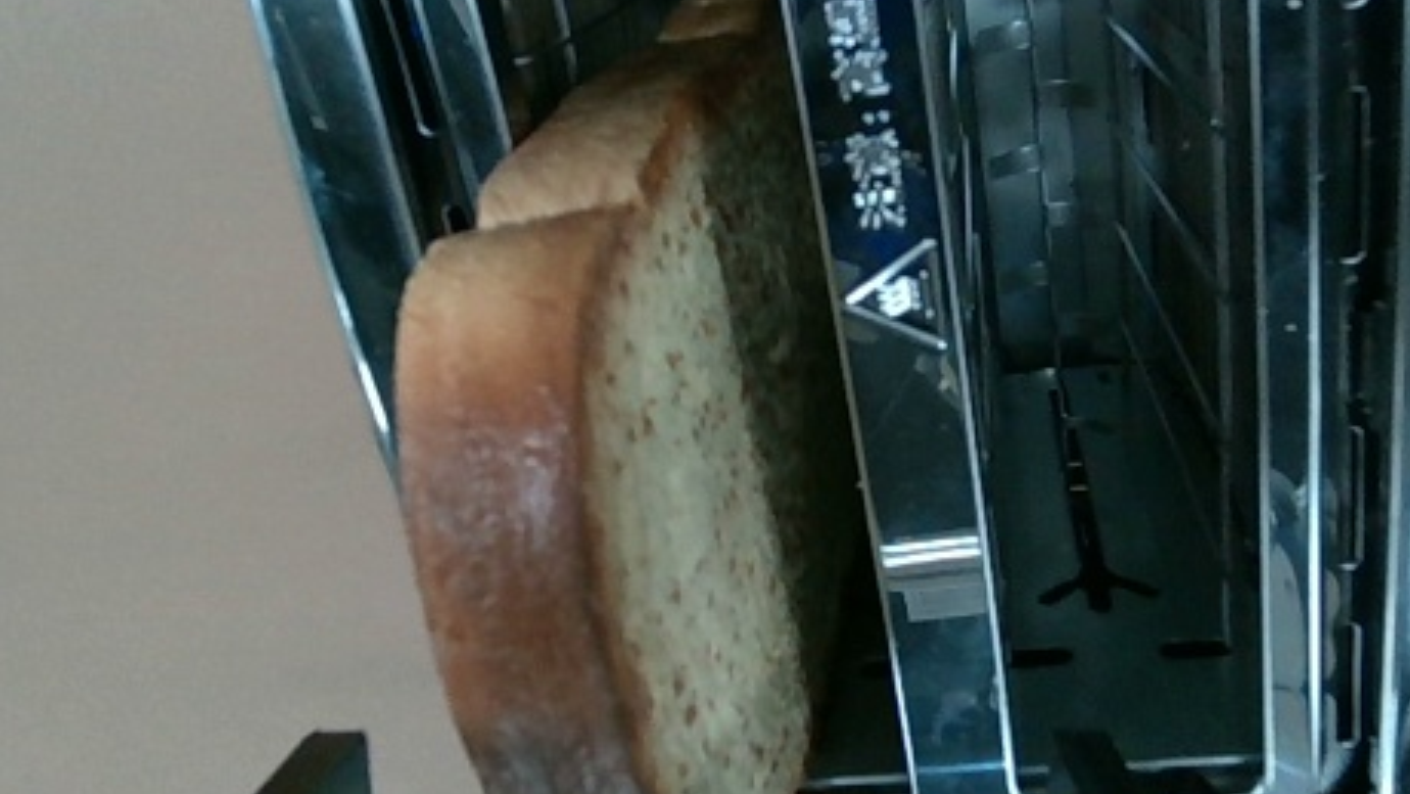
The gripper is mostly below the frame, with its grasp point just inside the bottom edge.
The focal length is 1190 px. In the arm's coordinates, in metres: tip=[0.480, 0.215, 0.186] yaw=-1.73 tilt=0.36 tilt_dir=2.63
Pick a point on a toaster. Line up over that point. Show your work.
Toaster: pixel (1273, 81)
Where the gripper would land: (713, 756)
Error right in the picture ≈ 0.066 m
Error up in the picture ≈ 0.091 m
Picture right, in the arm's axes = (cos(yaw), sin(yaw)) = (cos(-1.73), sin(-1.73)) = (-0.159, -0.987)
Picture up, in the arm's axes = (-sin(yaw), cos(yaw)) = (0.987, -0.159)
Move = error right × picture right + error up × picture up = 0.066 × (-0.159, -0.987) + 0.091 × (0.987, -0.159) = (0.079, -0.080) m
Target = tip + move = (0.480, 0.215) + (0.079, -0.080) = (0.559, 0.135) m
Length of the move = √(0.079² + (-0.080)²) = 0.112 m
Already lined up (within 0.02 m)? 0.112 ≥ 0.02, so no
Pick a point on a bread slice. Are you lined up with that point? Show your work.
Bread slice: pixel (626, 449)
Where the gripper would land: (713, 756)
Error right in the picture ≈ -0.003 m
Error up in the picture ≈ 0.059 m
Picture right, in the arm's axes = (cos(yaw), sin(yaw)) = (cos(-1.73), sin(-1.73)) = (-0.159, -0.987)
Picture up, in the arm's axes = (-sin(yaw), cos(yaw)) = (0.987, -0.159)
Move = error right × picture right + error up × picture up = -0.003 × (-0.159, -0.987) + 0.059 × (0.987, -0.159) = (0.059, -0.006) m
Target = tip + move = (0.480, 0.215) + (0.059, -0.006) = (0.539, 0.209) m
Length of the move = √(0.059² + (-0.006)²) = 0.059 m
Lined up (within 0.02 m)? 0.059 ≥ 0.02, so no
